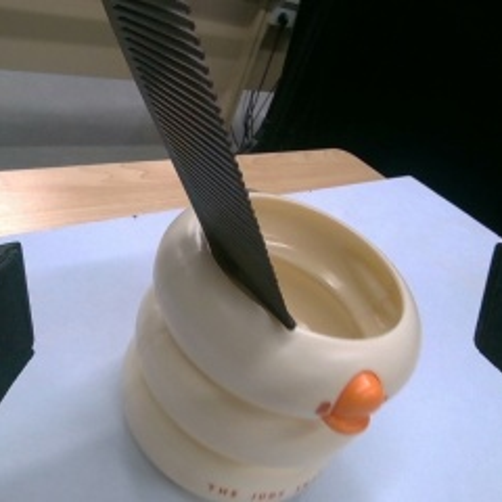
A gripper closing on the orange knob seen at x=352, y=402 needs an opening of about 20mm.
The depth of the orange knob seen at x=352, y=402 is 135mm.
